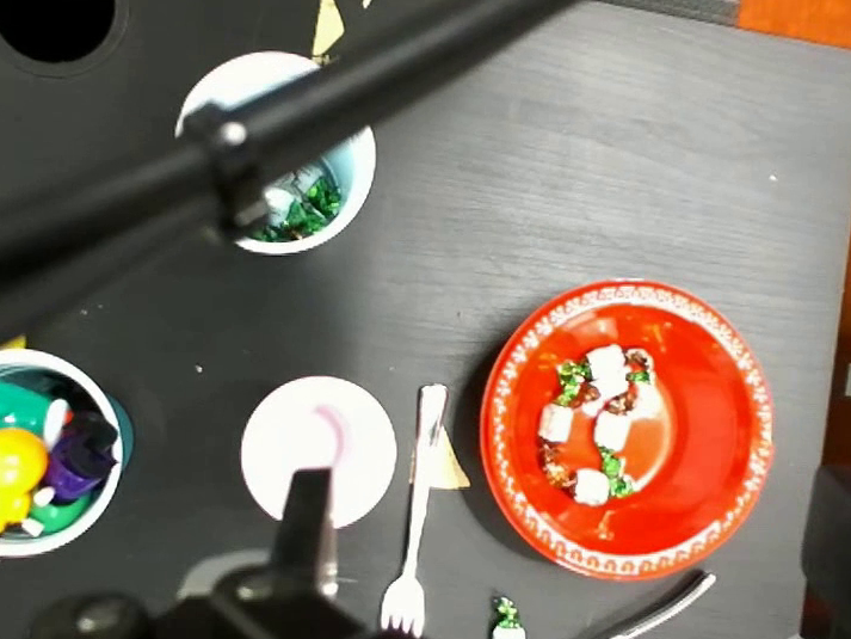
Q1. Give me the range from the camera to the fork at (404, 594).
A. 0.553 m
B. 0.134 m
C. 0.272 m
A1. A.

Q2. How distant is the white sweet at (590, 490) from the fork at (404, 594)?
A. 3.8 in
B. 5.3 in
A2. B.

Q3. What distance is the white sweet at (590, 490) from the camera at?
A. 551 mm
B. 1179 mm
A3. A.

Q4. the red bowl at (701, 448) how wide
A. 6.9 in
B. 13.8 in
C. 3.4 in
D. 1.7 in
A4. A.

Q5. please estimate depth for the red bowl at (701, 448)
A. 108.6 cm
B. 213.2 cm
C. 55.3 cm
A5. C.

